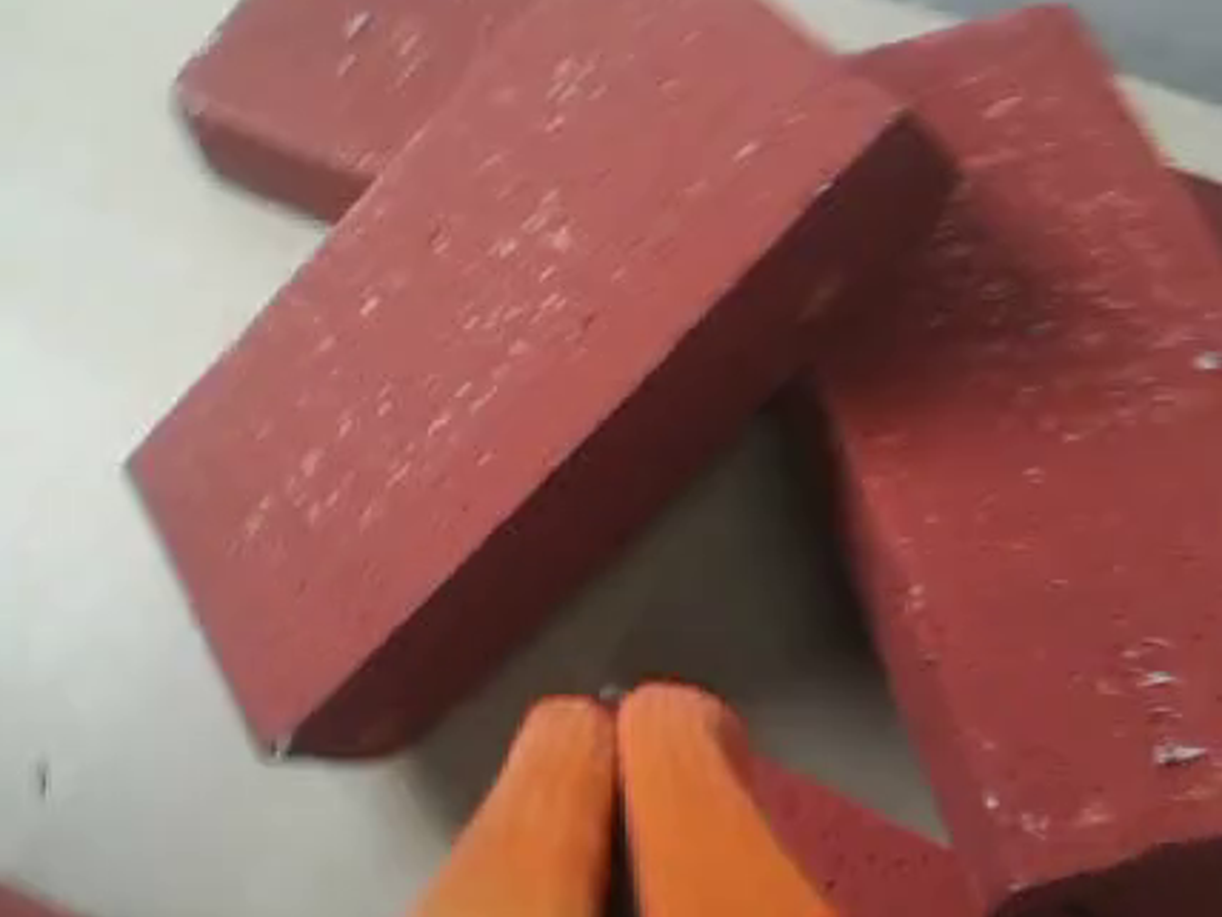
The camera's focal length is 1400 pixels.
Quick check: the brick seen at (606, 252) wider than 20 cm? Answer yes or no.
no
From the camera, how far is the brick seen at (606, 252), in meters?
0.357 m
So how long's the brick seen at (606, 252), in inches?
8.9 in
